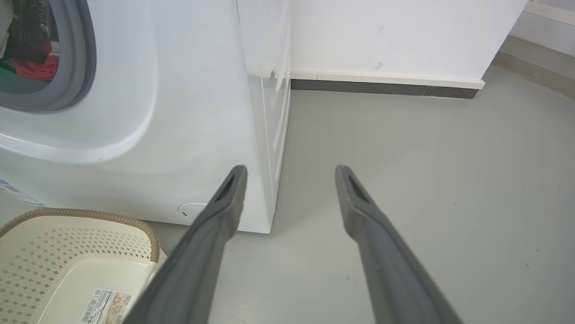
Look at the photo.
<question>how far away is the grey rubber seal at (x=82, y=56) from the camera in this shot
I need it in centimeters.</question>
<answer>About 21.1 centimeters.</answer>
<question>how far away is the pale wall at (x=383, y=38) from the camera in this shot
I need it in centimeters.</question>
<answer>About 69.0 centimeters.</answer>
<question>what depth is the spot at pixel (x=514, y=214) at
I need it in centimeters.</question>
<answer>About 50.7 centimeters.</answer>
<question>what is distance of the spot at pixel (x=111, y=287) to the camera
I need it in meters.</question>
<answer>About 0.419 meters.</answer>
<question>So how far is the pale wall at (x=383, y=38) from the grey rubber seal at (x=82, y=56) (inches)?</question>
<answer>About 29.7 inches.</answer>
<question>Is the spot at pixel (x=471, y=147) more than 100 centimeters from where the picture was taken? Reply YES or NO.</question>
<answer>NO.</answer>
